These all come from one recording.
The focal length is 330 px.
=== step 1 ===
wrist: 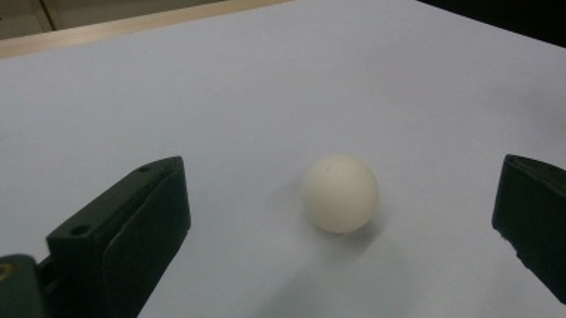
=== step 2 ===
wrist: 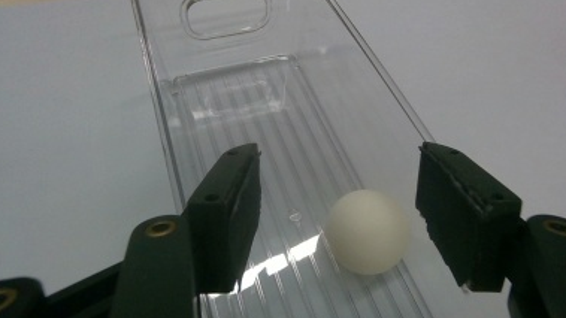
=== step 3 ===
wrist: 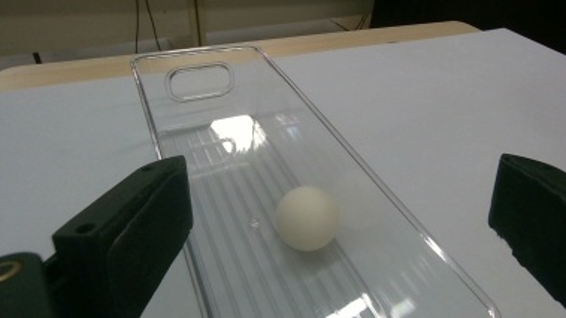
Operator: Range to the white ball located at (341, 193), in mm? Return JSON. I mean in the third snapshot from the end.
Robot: {"answer_mm": 152}
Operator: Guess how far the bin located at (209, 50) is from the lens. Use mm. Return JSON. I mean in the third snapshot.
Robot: {"answer_mm": 263}
